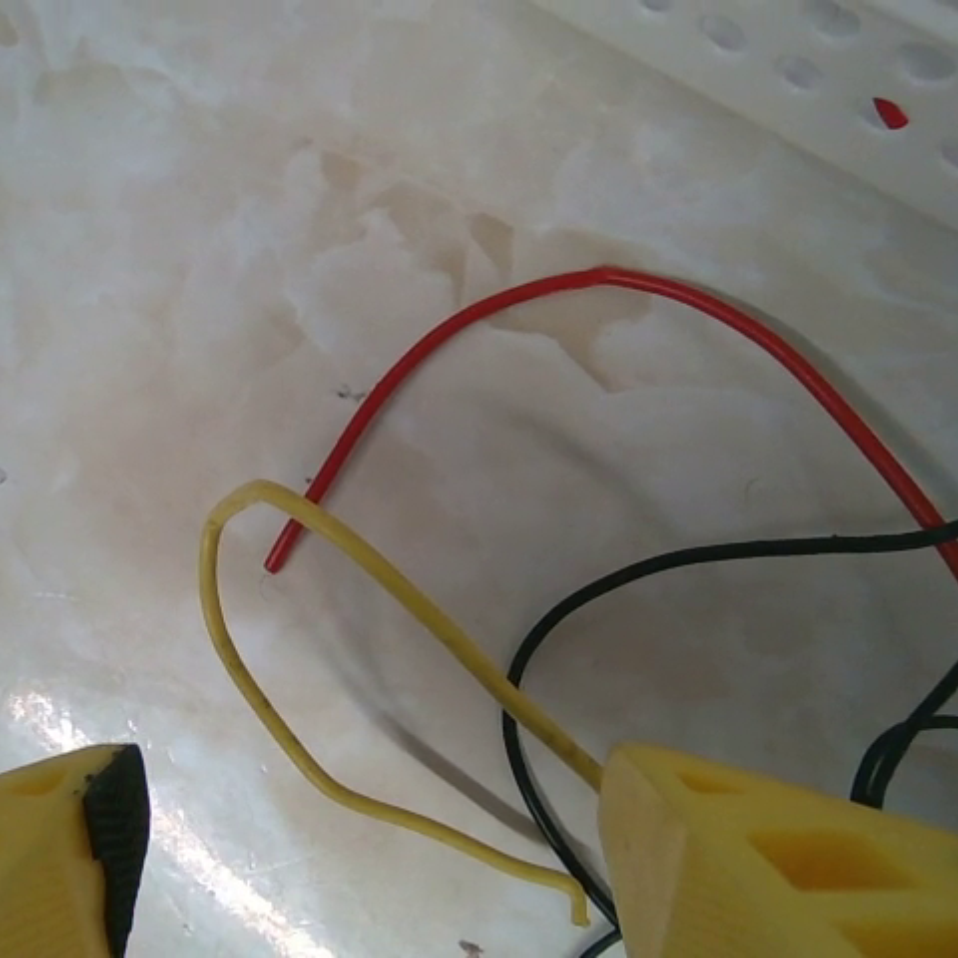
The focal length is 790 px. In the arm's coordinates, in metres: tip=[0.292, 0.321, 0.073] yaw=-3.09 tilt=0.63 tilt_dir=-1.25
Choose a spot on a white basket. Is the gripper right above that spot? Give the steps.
White basket: at (889, 88)
Where the gripper would land: (431, 715)
Offset right in the picture ~ 0.078 m
Offset up in the picture ~ 0.100 m
Picture right, in the arm's axes = (cos(yaw), sin(yaw)) = (cos(-3.09), sin(-3.09)) = (-0.999, -0.052)
Picture up, in the arm's axes = (-sin(yaw), cos(yaw)) = (0.052, -0.999)
Move = offset right * picture right + offset up * picture up = 0.078 * (-0.999, -0.052) + 0.100 * (0.052, -0.999) = (-0.073, -0.104) m
Goal = tip + move = (0.292, 0.321) + (-0.073, -0.104) = (0.219, 0.217) m
Length of the move = sqrt((-0.073)**2 + (-0.104)**2) = 0.127 m
Lined up (within 0.02 m)? 0.127 >= 0.02, so no
